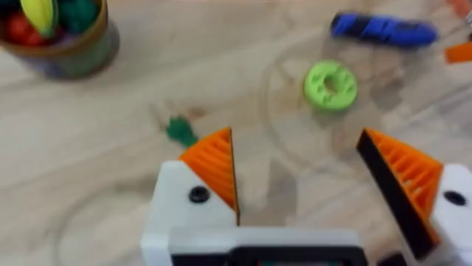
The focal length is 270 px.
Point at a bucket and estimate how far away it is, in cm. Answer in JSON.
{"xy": [66, 44], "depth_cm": 30.6}
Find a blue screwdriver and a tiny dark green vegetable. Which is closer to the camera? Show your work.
Blue screwdriver: pixel (383, 29), depth ≈ 48.2 cm
Tiny dark green vegetable: pixel (181, 132), depth ≈ 38.5 cm
Depths: 38.5 < 48.2
Closer to the camera: tiny dark green vegetable
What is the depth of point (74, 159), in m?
0.366
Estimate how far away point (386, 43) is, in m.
0.537
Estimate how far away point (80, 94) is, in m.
0.393
